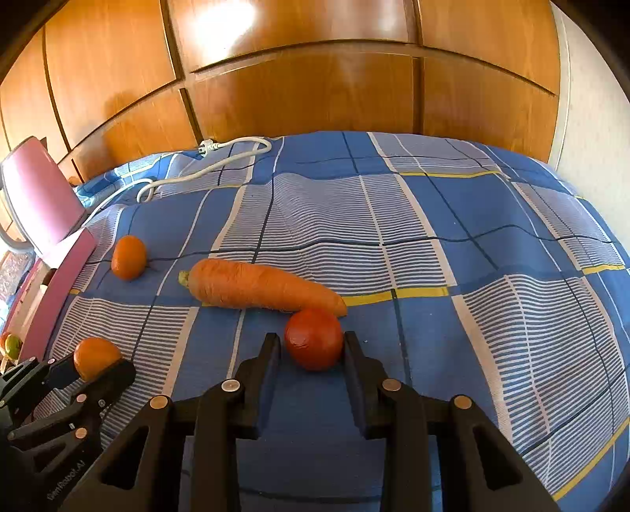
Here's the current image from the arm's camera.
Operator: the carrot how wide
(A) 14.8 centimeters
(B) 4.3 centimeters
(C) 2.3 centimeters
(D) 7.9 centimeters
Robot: C
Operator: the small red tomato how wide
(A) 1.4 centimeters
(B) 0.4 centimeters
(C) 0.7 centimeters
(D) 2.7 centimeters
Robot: D
